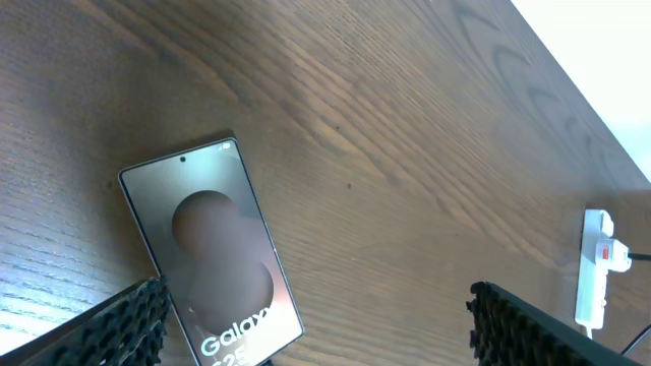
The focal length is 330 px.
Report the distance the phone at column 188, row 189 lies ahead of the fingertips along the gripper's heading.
12.2 cm

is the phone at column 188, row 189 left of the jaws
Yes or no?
yes

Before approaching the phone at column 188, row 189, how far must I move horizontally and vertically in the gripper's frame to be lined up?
9.1 cm to the left, then 2.7 cm down

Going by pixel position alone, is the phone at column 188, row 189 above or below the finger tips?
above

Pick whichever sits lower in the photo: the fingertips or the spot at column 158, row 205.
the fingertips

